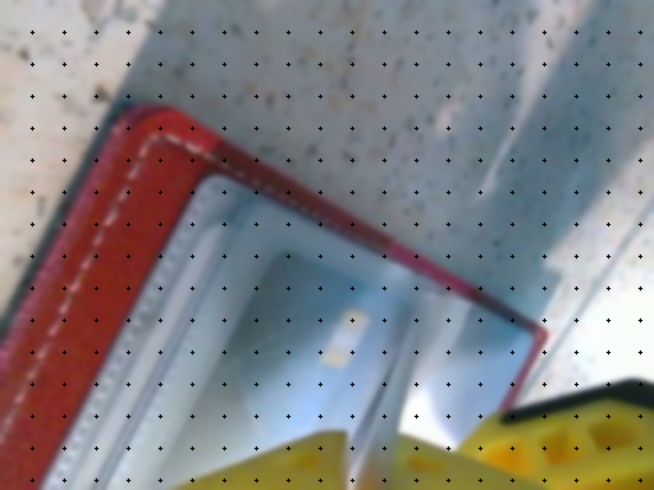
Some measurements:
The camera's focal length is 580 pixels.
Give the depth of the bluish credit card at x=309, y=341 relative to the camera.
105 millimetres
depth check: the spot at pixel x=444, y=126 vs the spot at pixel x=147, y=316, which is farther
the spot at pixel x=444, y=126
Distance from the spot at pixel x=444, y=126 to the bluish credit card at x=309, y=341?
50 millimetres
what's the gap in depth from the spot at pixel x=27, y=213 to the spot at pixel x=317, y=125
24 millimetres
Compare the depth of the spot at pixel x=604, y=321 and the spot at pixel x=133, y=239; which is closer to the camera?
the spot at pixel x=133, y=239
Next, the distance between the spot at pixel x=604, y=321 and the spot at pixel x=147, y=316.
222 millimetres
